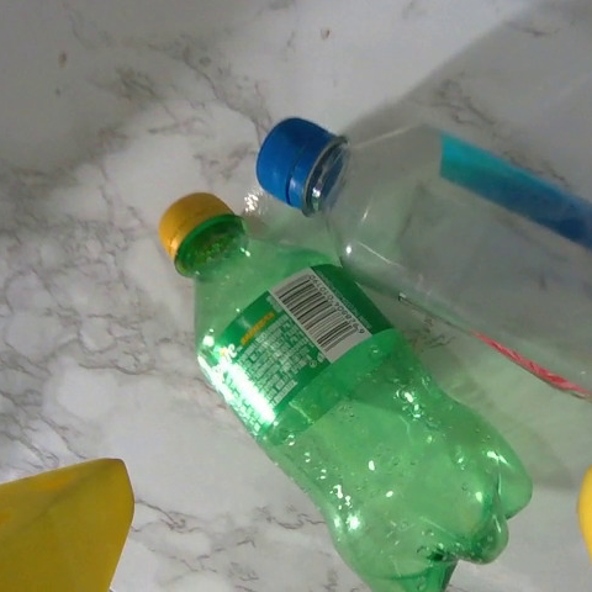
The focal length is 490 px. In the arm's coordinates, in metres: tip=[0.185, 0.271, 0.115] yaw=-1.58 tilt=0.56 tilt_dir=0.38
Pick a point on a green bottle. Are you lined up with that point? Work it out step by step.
Green bottle: at (415, 484)
Where the gripper would land: (394, 439)
Gap right in the picture: about 0.006 m
Gap up in the picture: about -0.012 m
Picture right, in the arm's axes = (cos(yaw), sin(yaw)) = (cos(-1.58), sin(-1.58)) = (-0.009, -1.000)
Picture up, in the arm's axes = (-sin(yaw), cos(yaw)) = (1.000, -0.009)
Move = gap right * picture right + gap up * picture up = 0.006 * (-0.009, -1.000) + (-0.012) * (1.000, -0.009) = (-0.012, -0.006) m
Target = tip + move = (0.185, 0.271) + (-0.012, -0.006) = (0.173, 0.265) m
Distance to move = sqrt((-0.012)^2 + (-0.006)^2) = 0.013 m
Lined up (within 0.02 m)? 0.013 < 0.02, so yes
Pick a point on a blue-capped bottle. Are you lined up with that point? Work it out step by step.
Blue-capped bottle: at (444, 227)
Where the gripper would land: (394, 439)
Gap right in the picture: about 0.013 m
Gap up in the picture: about 0.065 m
Picture right, in the arm's axes = (cos(yaw), sin(yaw)) = (cos(-1.58), sin(-1.58)) = (-0.009, -1.000)
Picture up, in the arm's axes = (-sin(yaw), cos(yaw)) = (1.000, -0.009)
Move = gap right * picture right + gap up * picture up = 0.013 * (-0.009, -1.000) + 0.065 * (1.000, -0.009) = (0.065, -0.014) m
Target = tip + move = (0.185, 0.271) + (0.065, -0.014) = (0.250, 0.257) m
Distance to move = sqrt(0.065^2 + (-0.014)^2) = 0.066 m
Lined up (within 0.02 m)? 0.066 >= 0.02, so no
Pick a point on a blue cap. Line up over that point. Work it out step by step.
Blue cap: at (291, 151)
Where the gripper would land: (394, 439)
Gap right in the picture: about -0.037 m
Gap up in the picture: about 0.092 m
Picture right, in the arm's axes = (cos(yaw), sin(yaw)) = (cos(-1.58), sin(-1.58)) = (-0.009, -1.000)
Picture up, in the arm's axes = (-sin(yaw), cos(yaw)) = (1.000, -0.009)
Move = gap right * picture right + gap up * picture up = -0.037 * (-0.009, -1.000) + 0.092 * (1.000, -0.009) = (0.092, 0.036) m
Target = tip + move = (0.185, 0.271) + (0.092, 0.036) = (0.277, 0.307) m
Distance to move = sqrt(0.092^2 + 0.036^2) = 0.099 m
Lined up before the move (within 0.02 m)? 0.099 >= 0.02, so no
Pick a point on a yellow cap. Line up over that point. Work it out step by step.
Yellow cap: at (195, 209)
Where the gripper would land: (394, 439)
Gap right in the picture: about -0.079 m
Gap up in the picture: about 0.077 m
Picture right, in the arm's axes = (cos(yaw), sin(yaw)) = (cos(-1.58), sin(-1.58)) = (-0.009, -1.000)
Picture up, in the arm's axes = (-sin(yaw), cos(yaw)) = (1.000, -0.009)
Move = gap right * picture right + gap up * picture up = -0.079 * (-0.009, -1.000) + 0.077 * (1.000, -0.009) = (0.078, 0.078) m
Target = tip + move = (0.185, 0.271) + (0.078, 0.078) = (0.263, 0.349) m
Distance to move = sqrt(0.078^2 + 0.078^2) = 0.110 m
Lined up before the move (within 0.02 m)? 0.110 >= 0.02, so no
